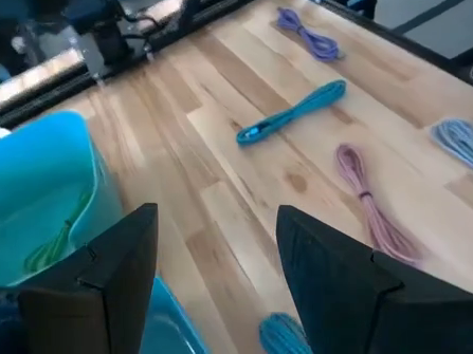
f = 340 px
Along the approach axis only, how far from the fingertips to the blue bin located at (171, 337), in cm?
16.7 cm along the approach axis.

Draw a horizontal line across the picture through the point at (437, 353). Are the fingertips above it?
Yes.

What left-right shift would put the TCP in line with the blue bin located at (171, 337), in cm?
Maybe 2.9 cm left.

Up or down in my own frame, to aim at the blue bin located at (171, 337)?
Head down to aim at the blue bin located at (171, 337).

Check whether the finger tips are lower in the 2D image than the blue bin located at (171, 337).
No.

